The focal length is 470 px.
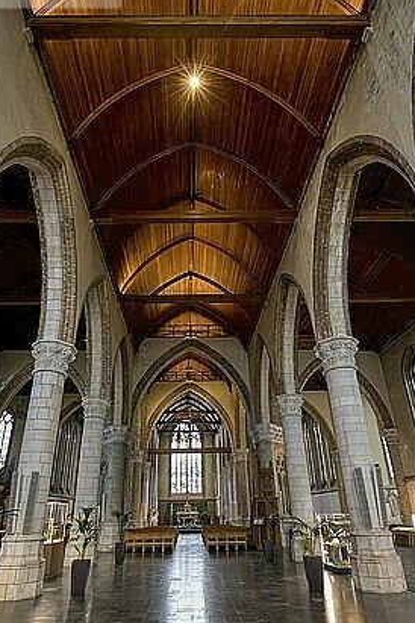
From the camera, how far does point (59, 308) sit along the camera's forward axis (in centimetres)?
939

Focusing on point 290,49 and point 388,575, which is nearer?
point 388,575

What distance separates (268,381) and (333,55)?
11.7m

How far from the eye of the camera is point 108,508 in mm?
16151

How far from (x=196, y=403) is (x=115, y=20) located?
105 ft

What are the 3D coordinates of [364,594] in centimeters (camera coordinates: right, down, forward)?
(252, 455, 724)

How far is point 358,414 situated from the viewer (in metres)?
8.70

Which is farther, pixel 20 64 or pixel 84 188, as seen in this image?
pixel 84 188

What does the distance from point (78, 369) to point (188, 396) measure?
549 inches

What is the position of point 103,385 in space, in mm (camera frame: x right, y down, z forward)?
(-2909, 2098, 12967)

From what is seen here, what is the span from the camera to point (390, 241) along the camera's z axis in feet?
46.4

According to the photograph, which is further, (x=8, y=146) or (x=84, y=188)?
(x=84, y=188)

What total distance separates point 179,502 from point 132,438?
728 inches

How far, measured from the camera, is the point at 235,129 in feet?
38.0

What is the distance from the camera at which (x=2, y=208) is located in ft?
40.3

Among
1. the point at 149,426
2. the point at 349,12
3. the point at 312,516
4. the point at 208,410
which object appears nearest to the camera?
the point at 349,12

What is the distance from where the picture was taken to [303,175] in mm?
11131

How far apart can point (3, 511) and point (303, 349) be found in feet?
51.6

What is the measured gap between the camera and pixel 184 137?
12.0 meters

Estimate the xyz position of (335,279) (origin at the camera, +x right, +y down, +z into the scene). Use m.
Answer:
(2.66, -0.63, 9.95)

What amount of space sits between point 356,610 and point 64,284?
7.57 m

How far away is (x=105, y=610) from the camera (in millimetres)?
6291

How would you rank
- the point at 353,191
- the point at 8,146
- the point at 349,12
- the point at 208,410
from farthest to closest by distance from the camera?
the point at 208,410, the point at 353,191, the point at 349,12, the point at 8,146
